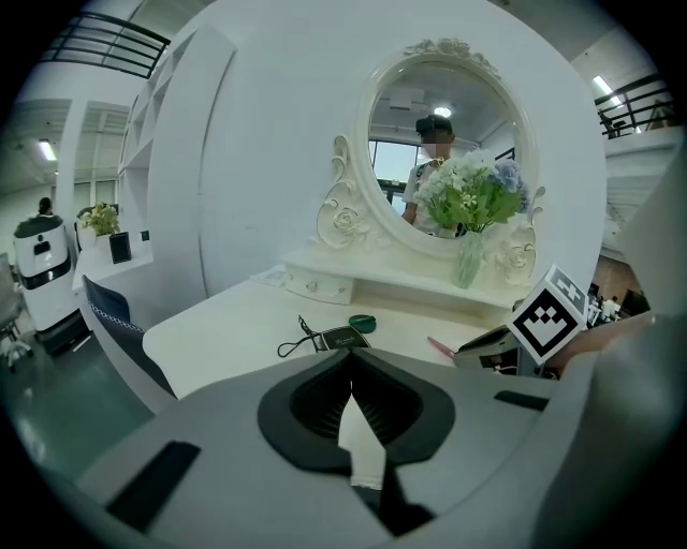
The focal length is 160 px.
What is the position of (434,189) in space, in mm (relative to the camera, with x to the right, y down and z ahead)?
(180, -170, 285)

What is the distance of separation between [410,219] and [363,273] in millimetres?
208

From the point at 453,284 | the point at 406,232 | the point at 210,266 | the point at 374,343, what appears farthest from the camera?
the point at 210,266

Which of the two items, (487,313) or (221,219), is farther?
(221,219)

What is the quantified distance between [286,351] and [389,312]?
24.3 centimetres

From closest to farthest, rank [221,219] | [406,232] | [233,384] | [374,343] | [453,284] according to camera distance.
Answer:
1. [233,384]
2. [374,343]
3. [453,284]
4. [406,232]
5. [221,219]

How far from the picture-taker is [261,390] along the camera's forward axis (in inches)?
2.25

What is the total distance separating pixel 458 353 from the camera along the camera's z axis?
21.4 centimetres

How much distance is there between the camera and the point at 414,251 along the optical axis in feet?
1.34

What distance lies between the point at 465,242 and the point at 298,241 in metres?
0.47

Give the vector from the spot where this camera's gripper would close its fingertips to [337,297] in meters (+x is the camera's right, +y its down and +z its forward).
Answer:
(-0.027, 0.004, 0.259)

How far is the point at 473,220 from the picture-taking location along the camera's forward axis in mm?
271

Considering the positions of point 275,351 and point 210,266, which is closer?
point 275,351

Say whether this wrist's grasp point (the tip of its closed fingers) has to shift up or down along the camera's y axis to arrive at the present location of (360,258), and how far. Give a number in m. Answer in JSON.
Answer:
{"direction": "up", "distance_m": 0.091}

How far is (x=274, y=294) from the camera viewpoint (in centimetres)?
37.7

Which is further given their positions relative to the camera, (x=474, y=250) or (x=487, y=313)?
(x=487, y=313)

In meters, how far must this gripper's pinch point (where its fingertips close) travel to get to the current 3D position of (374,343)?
0.18

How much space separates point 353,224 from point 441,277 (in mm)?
269

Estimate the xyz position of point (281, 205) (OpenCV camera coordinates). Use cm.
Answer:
(-21.6, -22.7, 50.2)

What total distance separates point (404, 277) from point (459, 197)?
0.658ft

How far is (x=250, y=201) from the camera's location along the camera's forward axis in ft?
1.72

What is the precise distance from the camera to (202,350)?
18.2cm

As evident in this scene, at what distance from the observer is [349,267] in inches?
14.38

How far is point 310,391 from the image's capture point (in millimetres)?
64

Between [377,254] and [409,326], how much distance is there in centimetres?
20.6

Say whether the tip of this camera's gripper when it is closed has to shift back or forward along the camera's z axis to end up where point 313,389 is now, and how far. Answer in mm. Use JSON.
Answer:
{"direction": "back", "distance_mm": 44}

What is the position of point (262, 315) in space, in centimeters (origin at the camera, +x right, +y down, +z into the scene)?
(-16.4, 8.5, 29.3)
